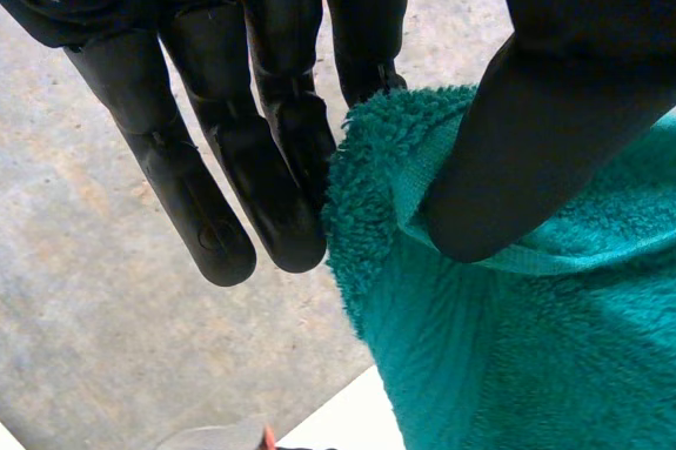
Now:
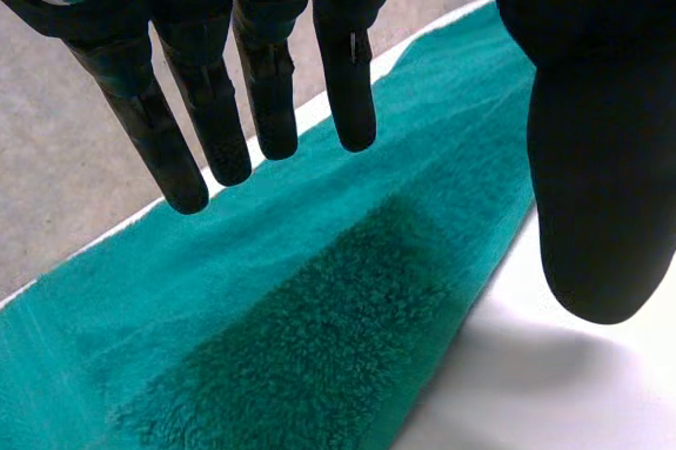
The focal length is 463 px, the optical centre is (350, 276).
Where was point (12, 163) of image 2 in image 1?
[317, 307]
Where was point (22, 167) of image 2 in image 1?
[324, 309]
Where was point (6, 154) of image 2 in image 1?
[314, 300]
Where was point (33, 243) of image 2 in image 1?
[329, 370]
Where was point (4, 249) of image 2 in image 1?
[309, 376]
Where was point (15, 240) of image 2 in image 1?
[317, 368]
